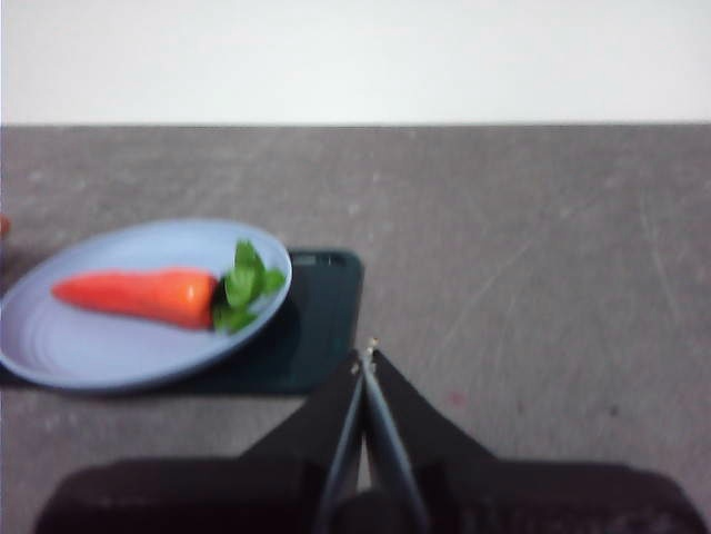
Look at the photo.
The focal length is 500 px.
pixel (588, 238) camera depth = 459 mm.
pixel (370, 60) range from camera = 713 mm.
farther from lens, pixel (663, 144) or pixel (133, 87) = Pixel (133, 87).
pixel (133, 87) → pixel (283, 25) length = 254 mm.
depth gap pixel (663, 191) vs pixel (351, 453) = 430 mm.
